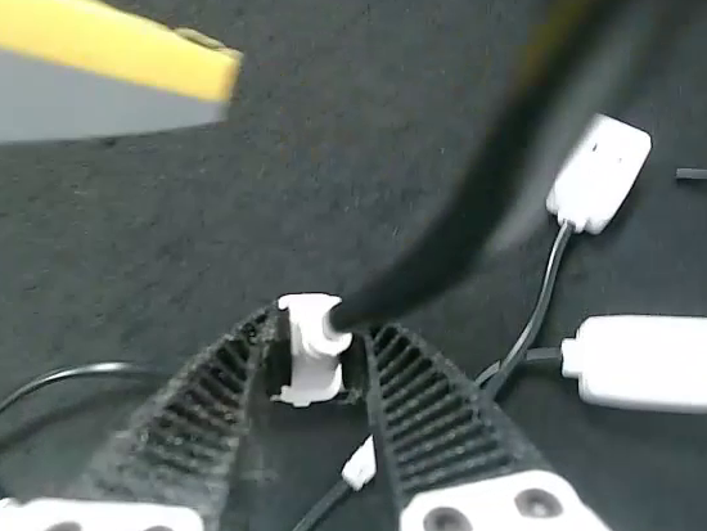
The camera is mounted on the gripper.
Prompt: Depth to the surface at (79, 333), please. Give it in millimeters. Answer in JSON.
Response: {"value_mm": 246}

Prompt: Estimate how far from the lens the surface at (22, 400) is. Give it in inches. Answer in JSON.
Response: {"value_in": 9.2}

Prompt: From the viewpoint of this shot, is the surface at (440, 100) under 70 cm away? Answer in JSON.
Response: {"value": true}

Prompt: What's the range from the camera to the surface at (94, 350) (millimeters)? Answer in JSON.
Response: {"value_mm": 243}

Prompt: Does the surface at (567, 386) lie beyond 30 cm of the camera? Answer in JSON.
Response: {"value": false}

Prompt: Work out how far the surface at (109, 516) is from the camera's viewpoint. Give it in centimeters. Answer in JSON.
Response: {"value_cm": 7.5}

